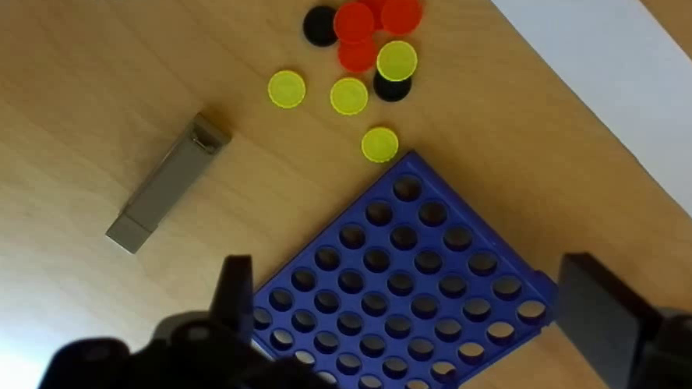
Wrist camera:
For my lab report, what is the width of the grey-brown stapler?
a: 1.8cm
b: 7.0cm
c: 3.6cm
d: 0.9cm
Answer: c: 3.6cm
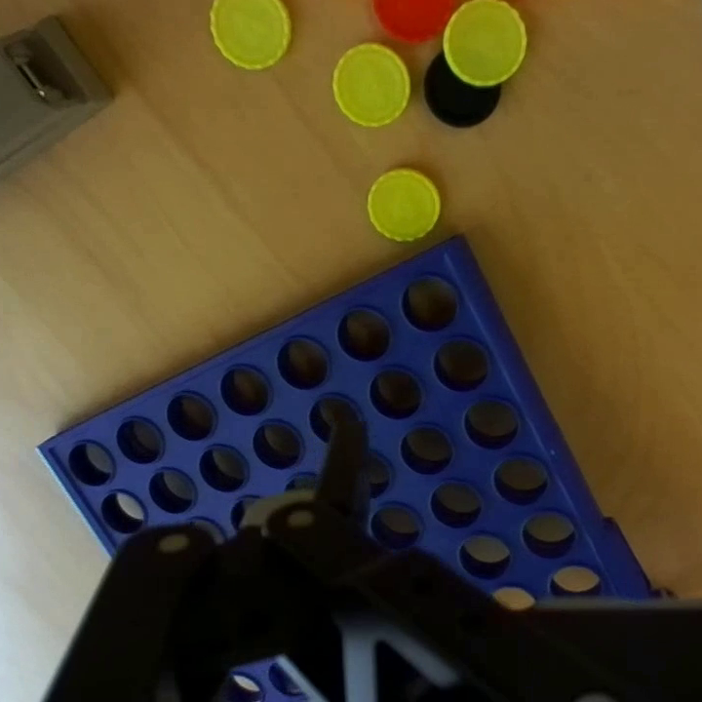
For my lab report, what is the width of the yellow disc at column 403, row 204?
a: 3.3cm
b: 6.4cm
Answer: a: 3.3cm
